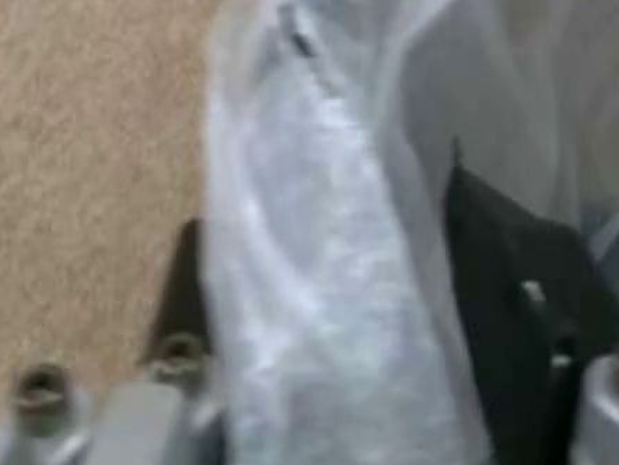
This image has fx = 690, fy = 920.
What is the depth value of the surface at 116,236 in mm? 343mm or so.
camera to the surface at 4,247 distance pls
Report lengths in mm. Close to 346mm.
The surface at 16,20 is how far from the surface at 186,84 in mm? I get 106mm.
